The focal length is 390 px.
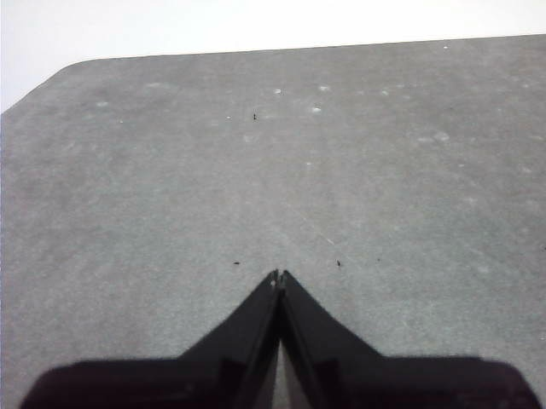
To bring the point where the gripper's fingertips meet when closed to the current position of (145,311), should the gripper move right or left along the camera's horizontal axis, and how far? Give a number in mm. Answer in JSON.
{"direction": "left", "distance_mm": 86}

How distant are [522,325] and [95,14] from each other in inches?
28.14

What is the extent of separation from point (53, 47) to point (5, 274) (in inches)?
21.03

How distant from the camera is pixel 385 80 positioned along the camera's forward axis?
55.0 cm

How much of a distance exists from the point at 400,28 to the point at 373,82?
200 millimetres

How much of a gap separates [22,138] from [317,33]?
1.576 feet

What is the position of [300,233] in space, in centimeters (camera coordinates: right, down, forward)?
(1.7, 2.2, 30.0)

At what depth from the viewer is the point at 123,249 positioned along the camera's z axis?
29.7 cm

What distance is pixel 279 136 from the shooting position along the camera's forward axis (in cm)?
43.2

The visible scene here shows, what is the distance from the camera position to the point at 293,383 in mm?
100

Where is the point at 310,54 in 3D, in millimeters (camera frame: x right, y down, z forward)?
(52, -257, 663)

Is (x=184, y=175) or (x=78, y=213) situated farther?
(x=184, y=175)

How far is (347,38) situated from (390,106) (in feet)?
0.867

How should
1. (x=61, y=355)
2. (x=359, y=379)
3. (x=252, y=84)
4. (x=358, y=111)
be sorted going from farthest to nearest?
(x=252, y=84) → (x=358, y=111) → (x=61, y=355) → (x=359, y=379)

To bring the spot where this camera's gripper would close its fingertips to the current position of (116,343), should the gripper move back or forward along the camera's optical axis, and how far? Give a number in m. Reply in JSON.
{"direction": "forward", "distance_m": 0.099}

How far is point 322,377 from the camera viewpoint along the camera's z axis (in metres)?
0.068

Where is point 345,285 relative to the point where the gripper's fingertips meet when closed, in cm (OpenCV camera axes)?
(4.4, 2.6, 12.5)

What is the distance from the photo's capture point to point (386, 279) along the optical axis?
26.0 cm

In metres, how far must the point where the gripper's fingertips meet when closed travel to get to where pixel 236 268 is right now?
0.146

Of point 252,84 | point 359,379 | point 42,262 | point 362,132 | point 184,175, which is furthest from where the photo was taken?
point 252,84

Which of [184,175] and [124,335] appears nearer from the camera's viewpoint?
[124,335]

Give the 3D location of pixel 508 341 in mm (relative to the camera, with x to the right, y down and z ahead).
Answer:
(129, 77, 219)

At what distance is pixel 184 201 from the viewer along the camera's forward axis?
34.2 cm

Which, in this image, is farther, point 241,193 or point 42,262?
point 241,193

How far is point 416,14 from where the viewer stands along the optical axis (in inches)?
25.97

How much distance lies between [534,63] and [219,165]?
501mm

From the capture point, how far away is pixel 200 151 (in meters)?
0.414
